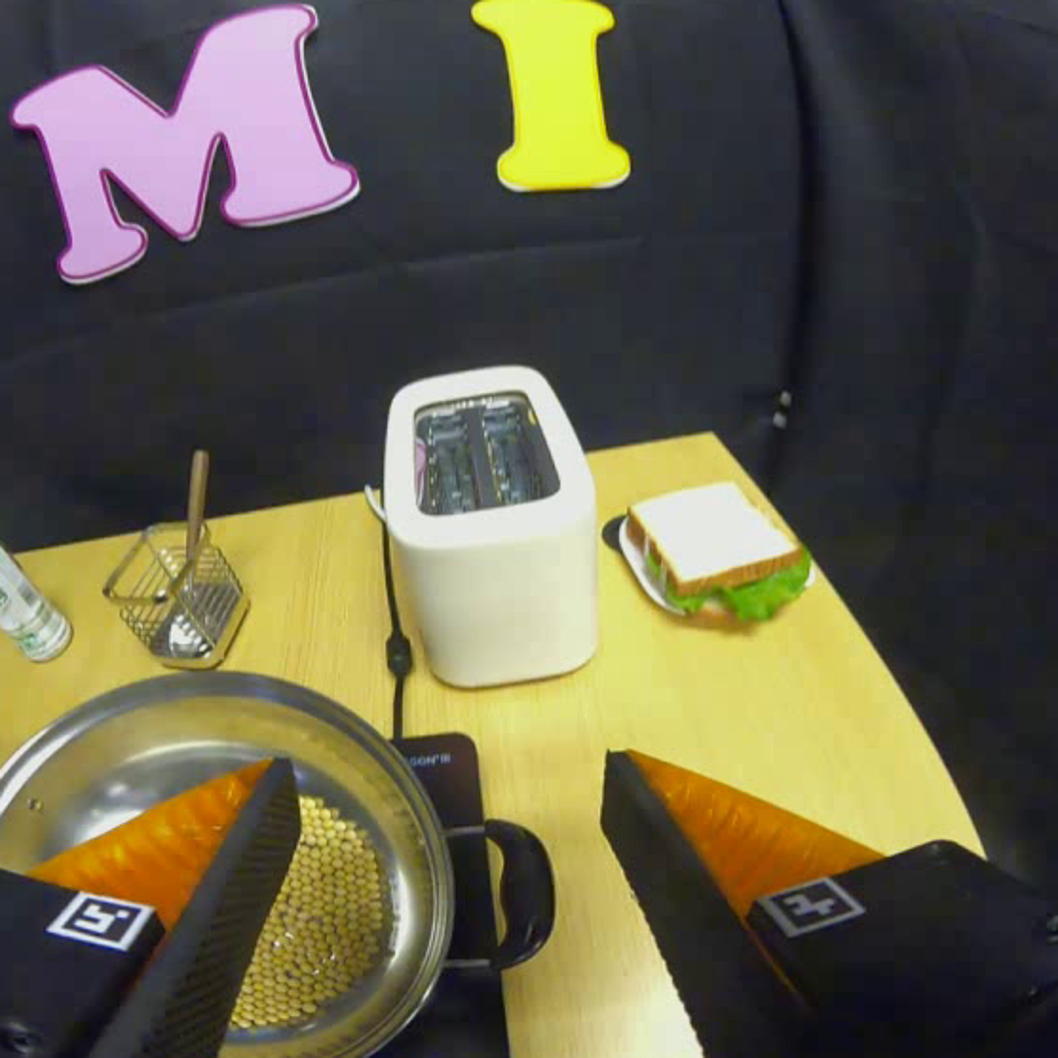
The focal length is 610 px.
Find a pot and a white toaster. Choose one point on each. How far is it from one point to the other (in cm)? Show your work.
Pot: pixel (135, 756), depth ~ 27.9 cm
White toaster: pixel (487, 529), depth ~ 33.8 cm
Gap in the image plane ~ 24.1 cm
Depth gap = 33.8 - 27.9 = 5.9 cm
Distance = sqrt(gap in the image plane**2 + depth gap**2) = sqrt(24.1**2 + 5.9**2) = 24.8 cm
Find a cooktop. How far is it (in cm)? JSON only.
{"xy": [439, 760], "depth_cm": 33.2}
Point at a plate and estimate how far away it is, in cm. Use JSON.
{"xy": [646, 580], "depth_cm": 46.5}
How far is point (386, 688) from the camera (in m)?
0.447
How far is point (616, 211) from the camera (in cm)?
62.5
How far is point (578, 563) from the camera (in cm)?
34.8
